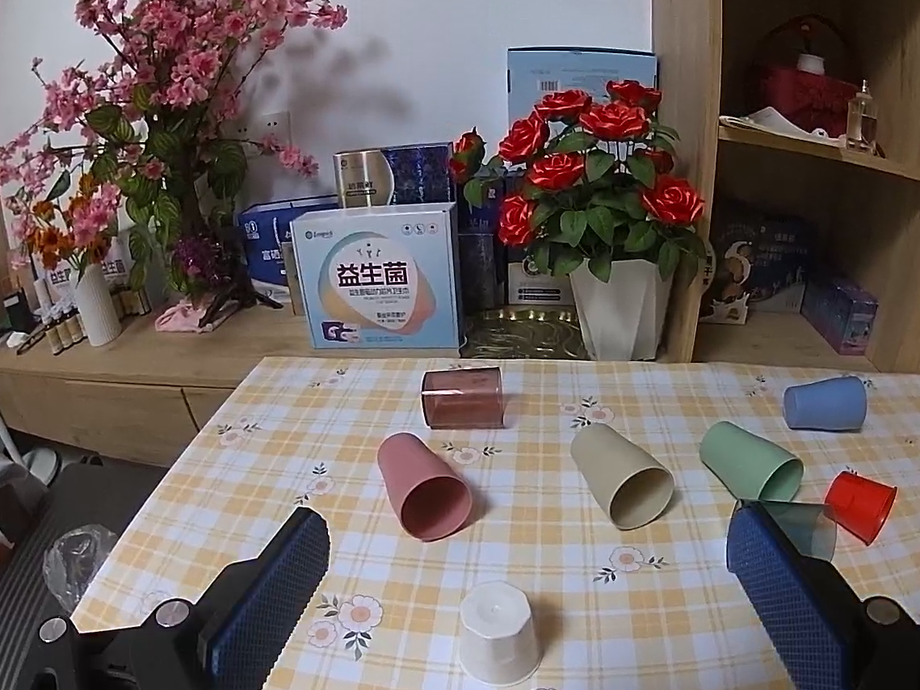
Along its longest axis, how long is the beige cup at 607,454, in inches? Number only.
4.7
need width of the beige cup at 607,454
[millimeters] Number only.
63
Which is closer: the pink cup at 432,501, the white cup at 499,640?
white cup
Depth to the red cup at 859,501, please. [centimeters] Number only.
40.4
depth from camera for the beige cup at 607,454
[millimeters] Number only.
465
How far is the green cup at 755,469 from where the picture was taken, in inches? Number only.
17.3
